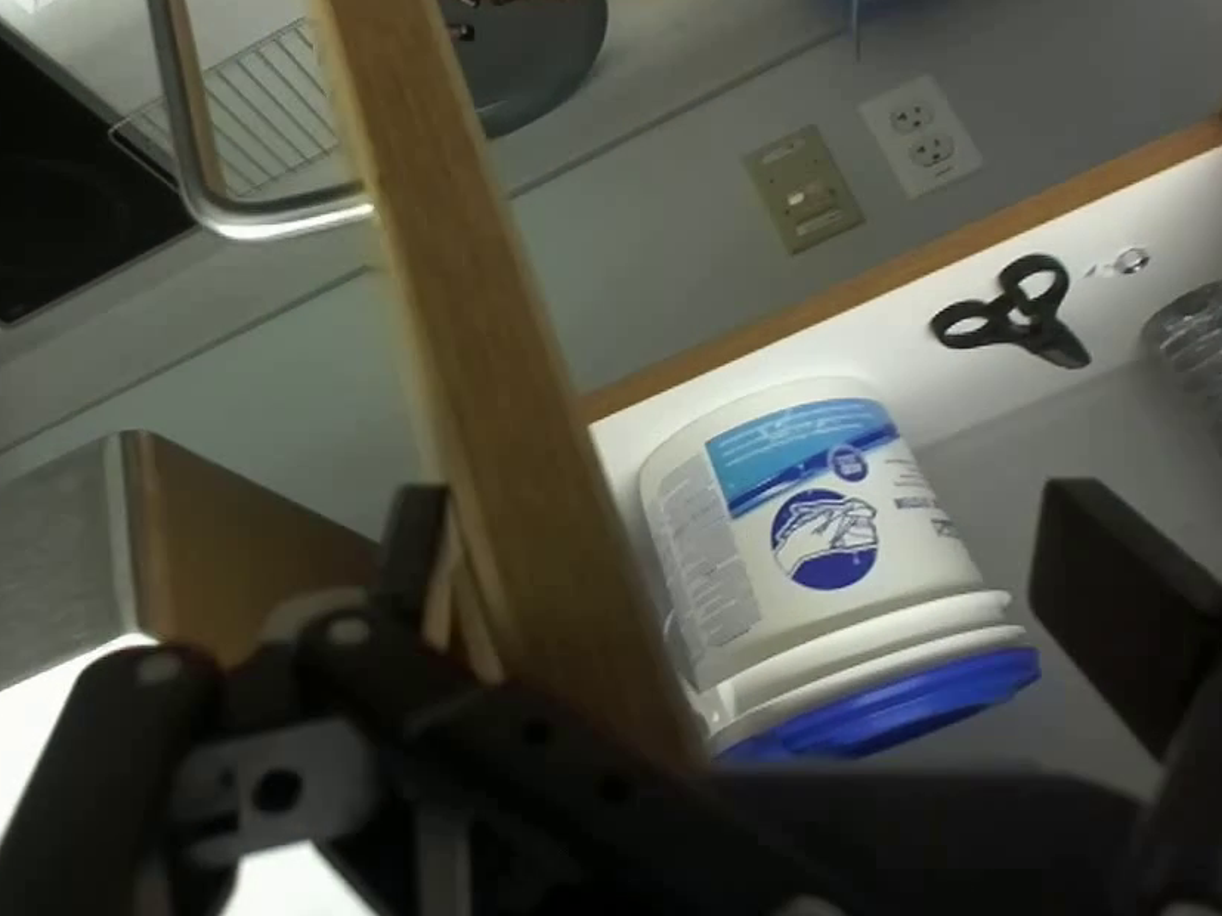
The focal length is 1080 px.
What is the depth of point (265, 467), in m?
1.062
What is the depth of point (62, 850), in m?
0.085
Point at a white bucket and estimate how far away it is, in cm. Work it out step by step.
Pixel: (847, 640)
Edges: (749, 396), (890, 744)
Apparent size = sqrt((890 - 749)**2 + (744 - 396)**2) = 375 px
Real size ~ 19.5 cm
Distance = focal length * real size / apparent size = 1080 * 19.5 / 375 = 56.2 cm
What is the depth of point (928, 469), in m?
0.754
